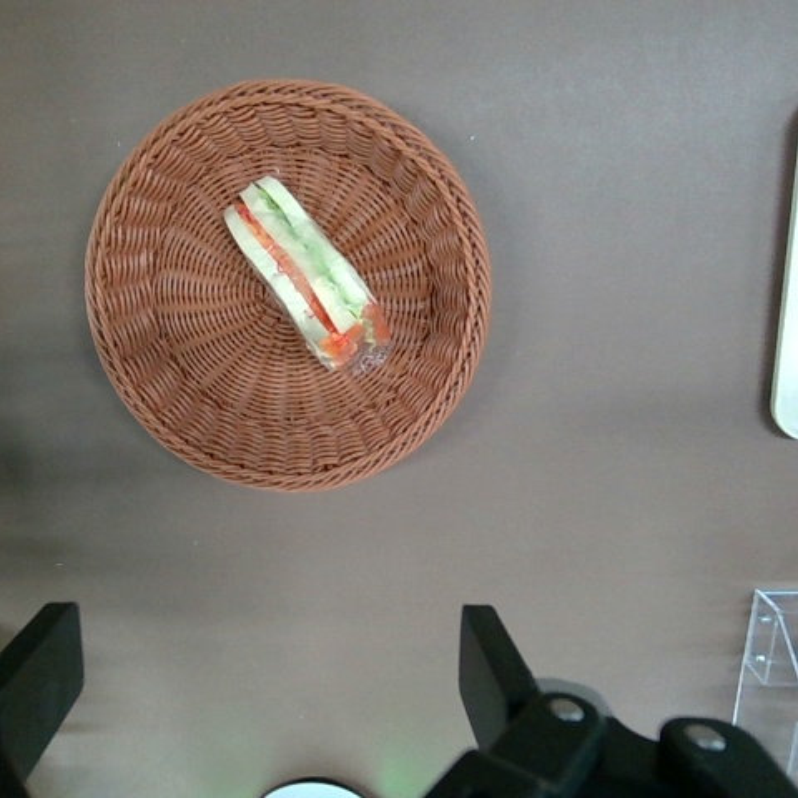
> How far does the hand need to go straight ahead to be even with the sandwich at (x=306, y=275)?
26.7 cm
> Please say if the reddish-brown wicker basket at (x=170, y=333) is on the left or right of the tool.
left
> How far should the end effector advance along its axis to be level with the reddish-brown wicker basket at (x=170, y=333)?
37.1 cm
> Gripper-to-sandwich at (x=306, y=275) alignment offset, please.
right 0.3 cm, then up 9.4 cm
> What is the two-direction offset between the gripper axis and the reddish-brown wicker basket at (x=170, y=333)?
left 10.9 cm, then up 5.2 cm
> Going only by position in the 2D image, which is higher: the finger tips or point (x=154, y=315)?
point (x=154, y=315)
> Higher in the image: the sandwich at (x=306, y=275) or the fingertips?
the sandwich at (x=306, y=275)
